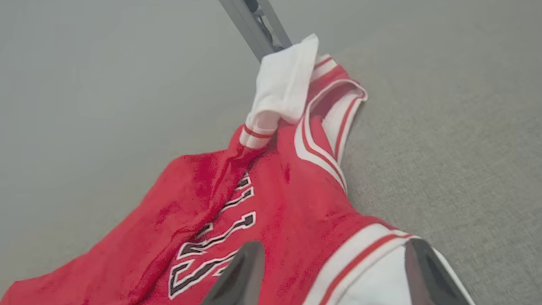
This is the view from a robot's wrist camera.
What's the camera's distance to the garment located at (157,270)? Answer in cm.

26.5 centimeters

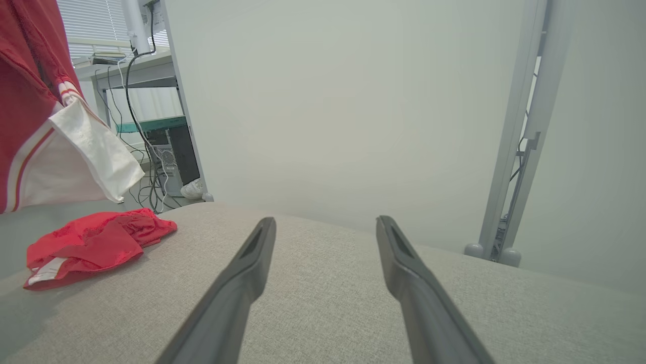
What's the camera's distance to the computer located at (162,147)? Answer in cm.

126.1 centimeters

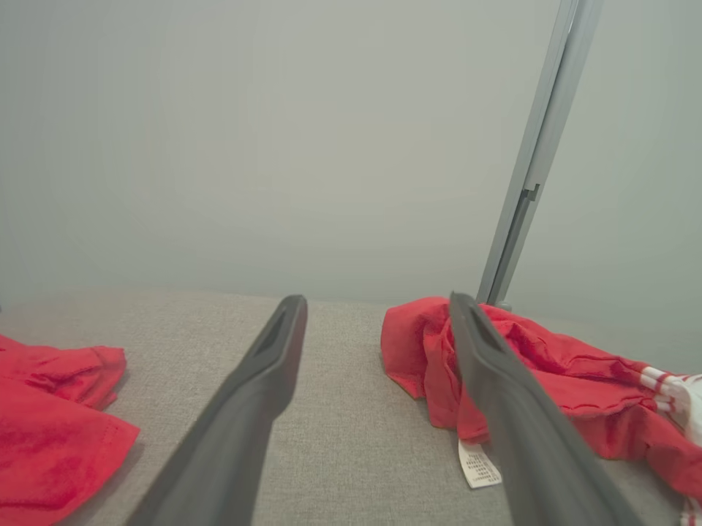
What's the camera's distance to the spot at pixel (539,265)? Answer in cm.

71.6 centimeters

